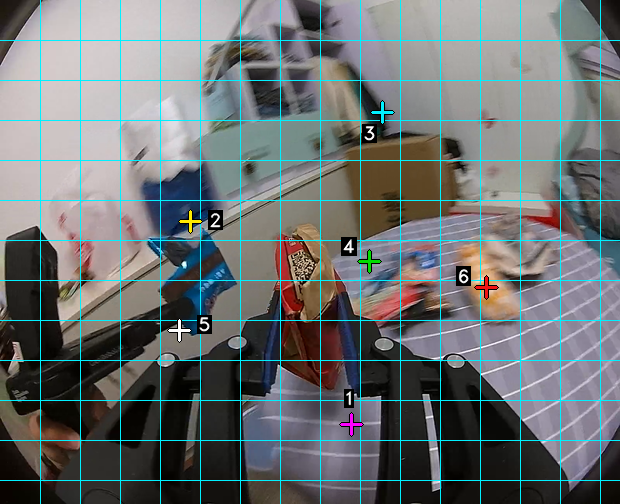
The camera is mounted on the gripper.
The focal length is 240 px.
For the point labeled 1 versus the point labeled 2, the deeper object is the point labeled 2.
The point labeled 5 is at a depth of 24.6 inches.
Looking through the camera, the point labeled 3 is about 51.6 inches away.
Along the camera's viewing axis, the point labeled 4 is 16.4 inches out.
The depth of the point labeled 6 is 8.6 inches.
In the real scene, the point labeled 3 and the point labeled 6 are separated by 55.5 inches, point to point.
